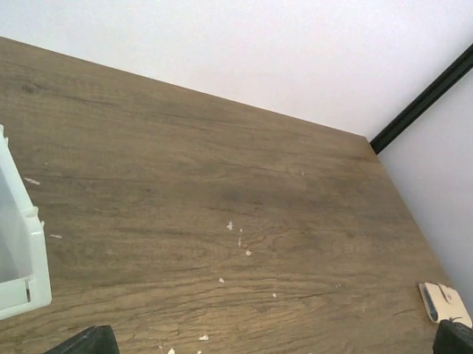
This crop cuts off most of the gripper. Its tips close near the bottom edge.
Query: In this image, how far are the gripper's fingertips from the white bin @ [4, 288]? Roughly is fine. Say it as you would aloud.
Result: Twenty-six centimetres.
